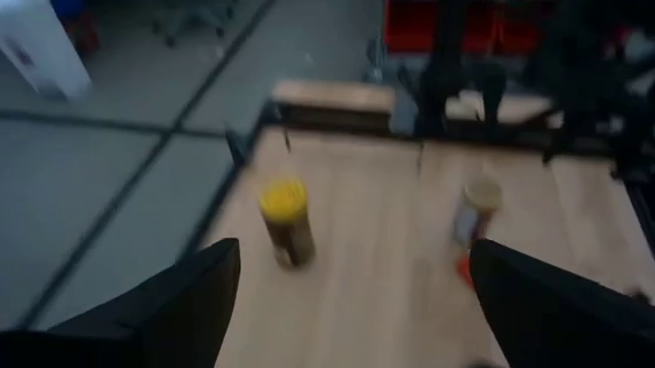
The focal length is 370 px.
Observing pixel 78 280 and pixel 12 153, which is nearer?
pixel 78 280

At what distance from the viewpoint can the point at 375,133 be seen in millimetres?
817

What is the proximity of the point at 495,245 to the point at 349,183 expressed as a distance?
424 millimetres

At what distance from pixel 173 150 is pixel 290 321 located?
6.260ft

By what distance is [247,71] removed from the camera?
267.5cm

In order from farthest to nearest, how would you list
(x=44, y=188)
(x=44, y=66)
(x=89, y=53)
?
(x=89, y=53) → (x=44, y=66) → (x=44, y=188)

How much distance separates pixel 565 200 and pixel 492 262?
695mm

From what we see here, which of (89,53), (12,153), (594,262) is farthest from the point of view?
(89,53)

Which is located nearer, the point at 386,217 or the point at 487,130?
the point at 386,217

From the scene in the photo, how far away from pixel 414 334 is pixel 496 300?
0.47 metres

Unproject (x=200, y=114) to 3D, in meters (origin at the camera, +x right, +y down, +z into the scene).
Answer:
(-0.794, -0.432, 2.313)

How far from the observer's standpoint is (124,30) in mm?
3262

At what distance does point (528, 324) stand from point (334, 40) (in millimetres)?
3075

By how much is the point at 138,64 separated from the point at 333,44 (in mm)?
1492

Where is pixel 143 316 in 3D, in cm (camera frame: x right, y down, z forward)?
(-3.1, 2.3, 6.2)

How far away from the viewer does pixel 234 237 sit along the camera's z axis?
0.65 meters

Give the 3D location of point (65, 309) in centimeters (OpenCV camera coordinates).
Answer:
(-102.1, 48.8, 140.5)

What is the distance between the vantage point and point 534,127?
0.73 m

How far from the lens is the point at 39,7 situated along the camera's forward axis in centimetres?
221.7

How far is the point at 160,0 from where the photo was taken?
3.70m

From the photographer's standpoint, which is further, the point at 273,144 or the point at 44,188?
the point at 44,188

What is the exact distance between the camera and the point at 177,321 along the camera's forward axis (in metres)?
0.07

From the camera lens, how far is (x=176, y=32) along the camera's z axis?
123.00 inches
